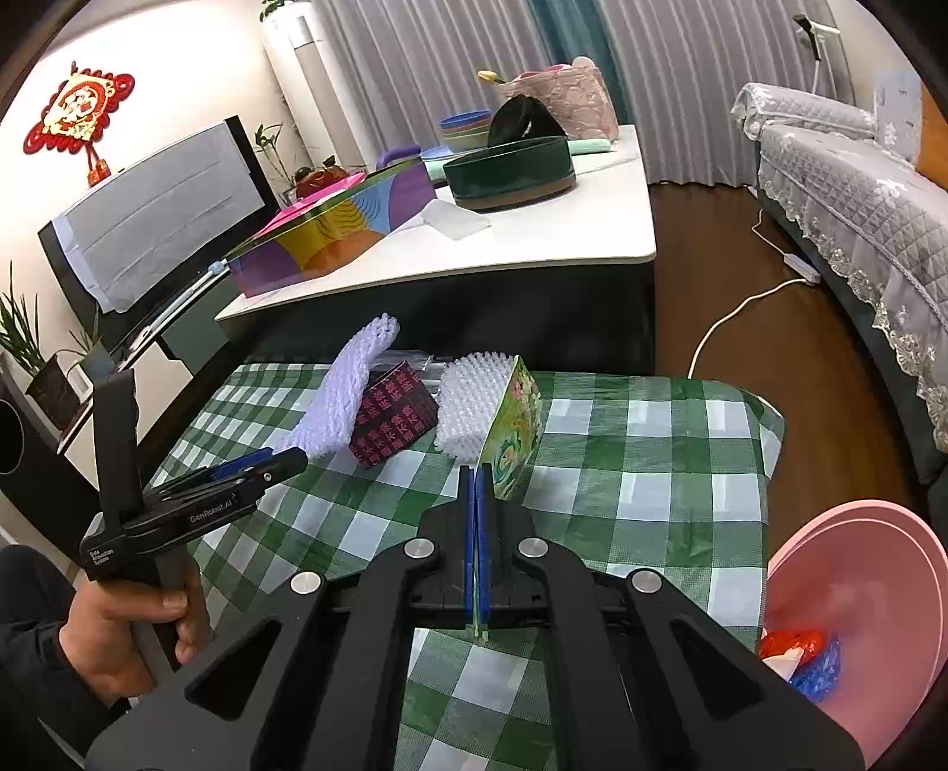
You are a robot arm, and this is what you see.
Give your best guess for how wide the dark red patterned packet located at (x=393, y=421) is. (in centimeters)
Approx. 7.2 cm

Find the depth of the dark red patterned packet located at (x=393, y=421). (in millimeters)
Approx. 267 mm

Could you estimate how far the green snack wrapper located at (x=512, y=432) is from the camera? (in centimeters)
Approx. 15.3 cm

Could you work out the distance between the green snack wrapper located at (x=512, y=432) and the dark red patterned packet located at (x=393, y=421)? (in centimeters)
Approx. 13.7 cm

